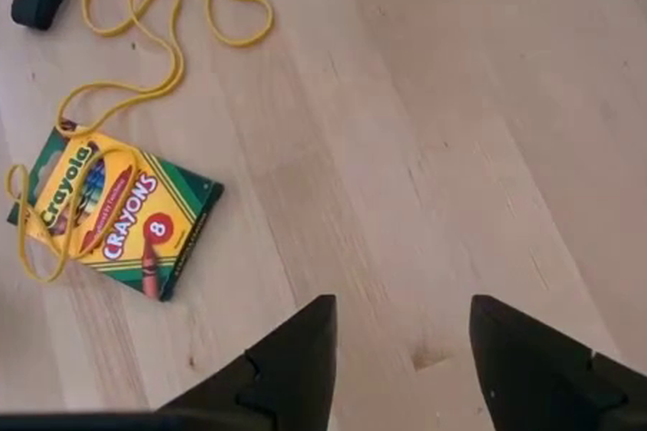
How broad is the yellow-green crayon box? Roughly is fine. Spell it out.
seventy-one millimetres
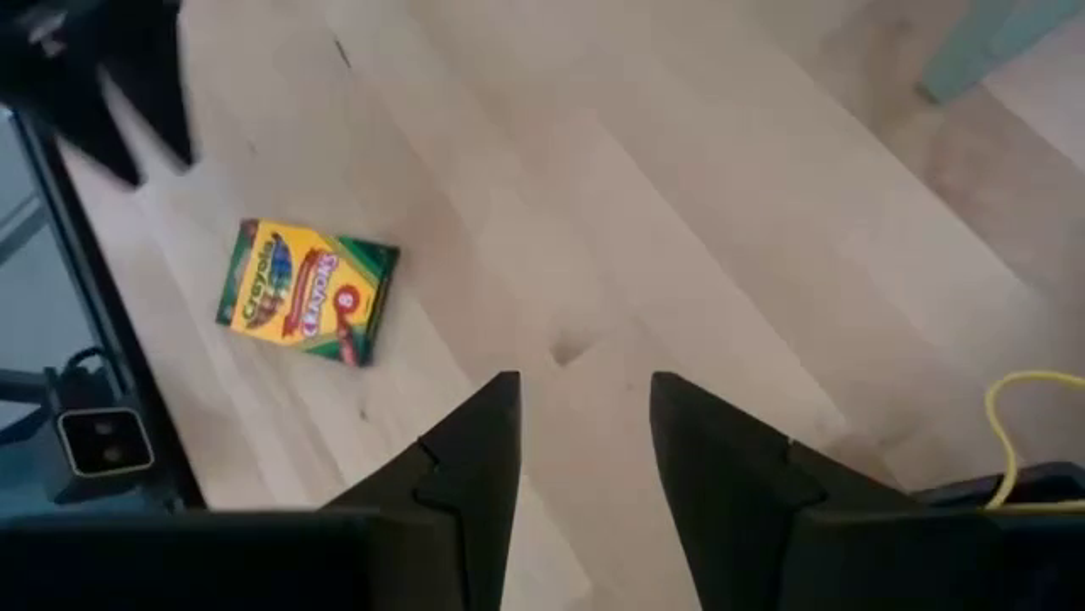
How broad is the yellow crayon box? Roughly is fine. Spell it out.
sixty-nine millimetres
